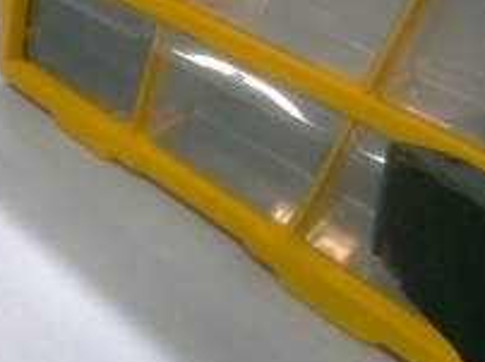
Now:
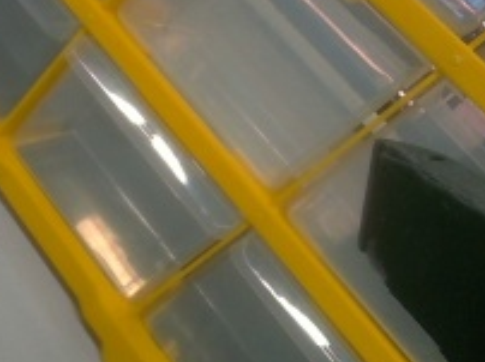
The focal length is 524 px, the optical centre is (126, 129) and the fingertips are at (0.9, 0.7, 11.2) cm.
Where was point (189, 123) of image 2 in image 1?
[270, 58]
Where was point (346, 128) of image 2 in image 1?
out of view
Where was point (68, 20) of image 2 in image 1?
[145, 20]
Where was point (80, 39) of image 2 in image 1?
[160, 31]
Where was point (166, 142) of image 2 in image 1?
[260, 82]
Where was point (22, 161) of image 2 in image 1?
[160, 148]
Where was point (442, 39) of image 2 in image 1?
out of view
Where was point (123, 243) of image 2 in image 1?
[264, 182]
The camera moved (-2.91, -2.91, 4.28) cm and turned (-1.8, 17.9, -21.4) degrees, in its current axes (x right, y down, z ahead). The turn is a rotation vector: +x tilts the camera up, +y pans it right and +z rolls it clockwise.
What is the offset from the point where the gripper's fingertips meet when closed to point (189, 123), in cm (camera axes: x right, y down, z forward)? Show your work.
Same point in image 1: (270, 58)
Lens distortion: small
With the camera's turn undone = (270, 58) rotated by (1.8, -17.9, 21.4) degrees = (125, 70)
Parallax in x = 125 − 189 = -64 px
Pixels from centre = 125 − 126 = -1 px
Depth = (focal length × move right − pixels from centre × move ahead) ÷ parallax = (524 × (-2.91) − (-1) × 4.28) ÷ (-64) = (-1524.84 − (-4.28)) ÷ (-64) = -1520.56 ÷ (-64) = 23.8 cm
Right of the camera = (x − centre x) × depth ÷ focal length = (189 − 126) × 23.8 ÷ 524 = 2.9 cm
Down from the camera = (y − centre y) × depth ÷ focal length = (123 − 129) × 23.8 ÷ 524 = -0.3 cm
Offset = (right, down, depth) − fingertips = (2.9, -0.3, 23.8) − (0.9, 0.7, 11.2) = (2.0, -1.0, 12.6) cm
Between the fingers? no
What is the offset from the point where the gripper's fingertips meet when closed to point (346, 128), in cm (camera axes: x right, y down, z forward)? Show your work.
Same point in image 1: out of view, so can't triangulate
Depth ≈ 21.4 cm
Right of the camera = (x − centre x) × depth ÷ focal length = (346 − 126) × 21.4 ÷ 524 = 9.0 cm
Down from the camera = (y − centre y) × depth ÷ focal length = (128 − 129) × 21.4 ÷ 524 = 0.0 cm
Offset = (right, down, depth) − fingertips = (9.0, 0.0, 21.4) − (0.9, 0.7, 11.2) = (8.1, -0.7, 10.2) cm
Between the fingers? no
